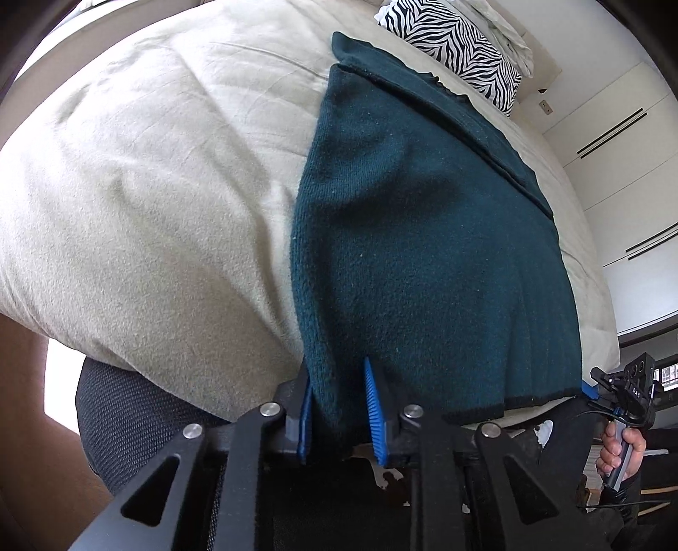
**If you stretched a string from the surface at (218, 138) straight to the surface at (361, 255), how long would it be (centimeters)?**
I'd say 10.8 centimeters.

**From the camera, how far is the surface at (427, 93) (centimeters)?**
Depth: 24.5 centimeters.

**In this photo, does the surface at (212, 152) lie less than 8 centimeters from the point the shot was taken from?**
no

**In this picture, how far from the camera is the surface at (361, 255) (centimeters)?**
Somewhere near 13.4 centimeters.

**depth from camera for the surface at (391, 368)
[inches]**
I'd estimate 4.8 inches.

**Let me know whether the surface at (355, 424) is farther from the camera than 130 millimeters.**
no

